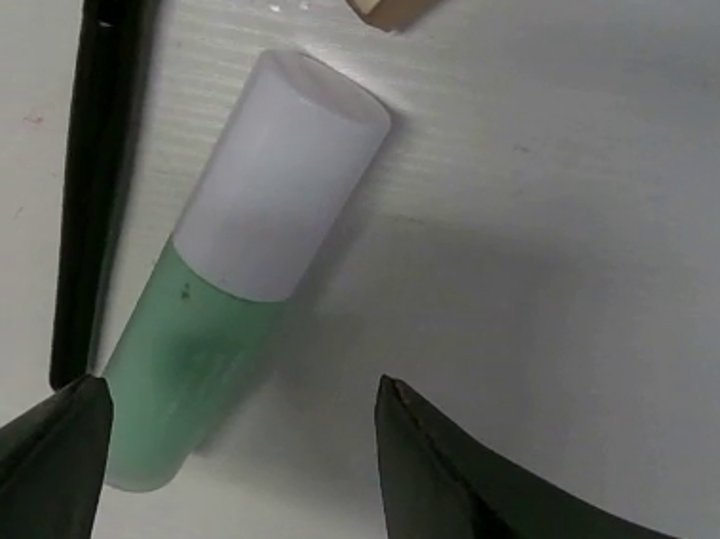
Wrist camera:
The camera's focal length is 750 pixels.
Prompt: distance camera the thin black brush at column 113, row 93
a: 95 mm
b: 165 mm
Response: b

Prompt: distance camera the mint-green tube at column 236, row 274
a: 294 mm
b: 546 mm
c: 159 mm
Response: c

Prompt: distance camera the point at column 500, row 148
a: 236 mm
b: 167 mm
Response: b

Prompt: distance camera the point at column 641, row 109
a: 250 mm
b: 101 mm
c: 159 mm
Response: c

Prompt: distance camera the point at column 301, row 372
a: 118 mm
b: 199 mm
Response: b

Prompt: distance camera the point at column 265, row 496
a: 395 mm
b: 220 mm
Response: b

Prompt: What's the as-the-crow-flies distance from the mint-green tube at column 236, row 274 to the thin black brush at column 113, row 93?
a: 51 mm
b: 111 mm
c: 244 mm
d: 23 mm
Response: a

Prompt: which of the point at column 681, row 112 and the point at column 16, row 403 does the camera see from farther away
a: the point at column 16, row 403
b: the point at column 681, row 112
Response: a

